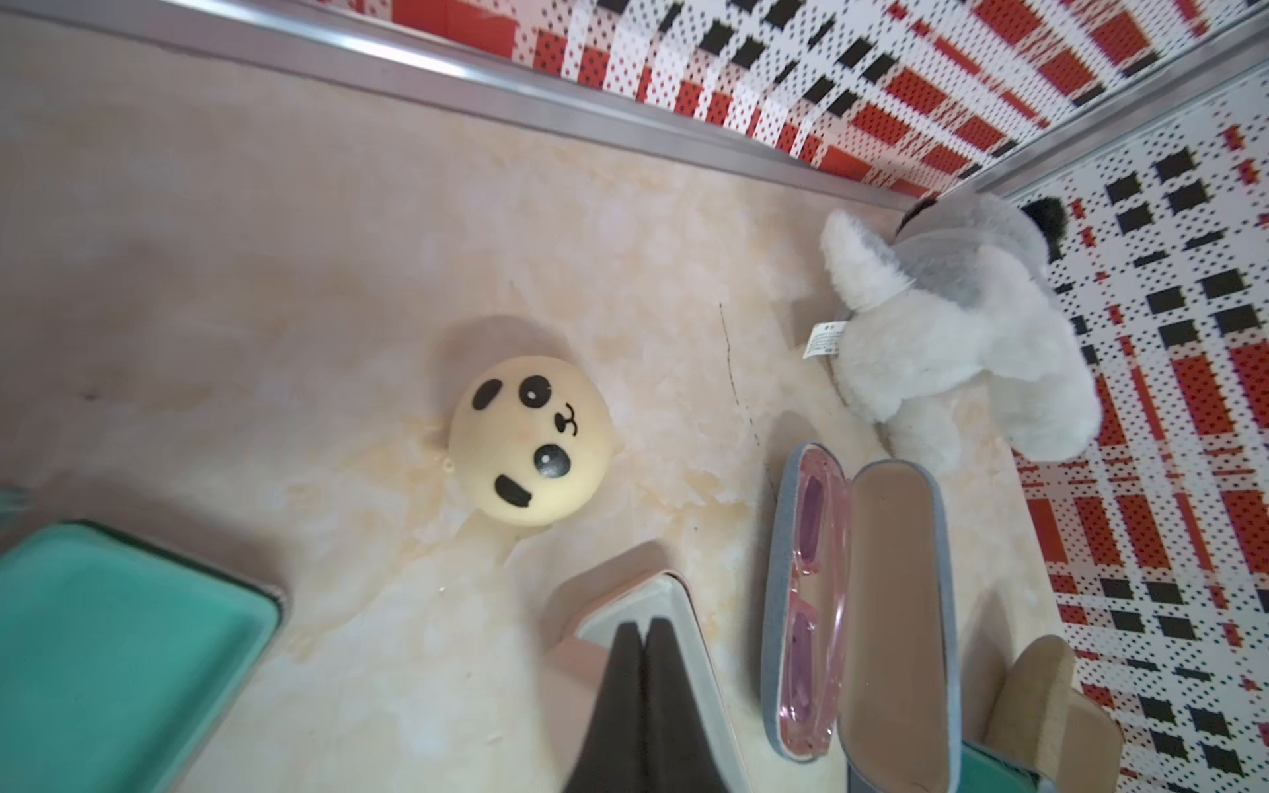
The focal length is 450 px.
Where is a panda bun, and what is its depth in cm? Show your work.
Position in the image: (532, 447)
Edges: (487, 369), (573, 513)
Span in pixels = sqrt((573 - 487)^2 + (513 - 369)^2) = 168 px
True span ≈ 6.6 cm
Depth = focal length * true span / span in pixels = 450 * 6.6 / 168 = 17.7 cm
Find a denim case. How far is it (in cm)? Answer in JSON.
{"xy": [886, 583], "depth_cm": 24.9}
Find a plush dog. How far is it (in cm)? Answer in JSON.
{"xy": [960, 330], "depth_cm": 25.6}
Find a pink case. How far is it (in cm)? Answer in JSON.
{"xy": [617, 603], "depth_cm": 21.4}
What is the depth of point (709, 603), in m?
0.24
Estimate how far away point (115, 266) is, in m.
0.15
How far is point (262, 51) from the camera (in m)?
0.20
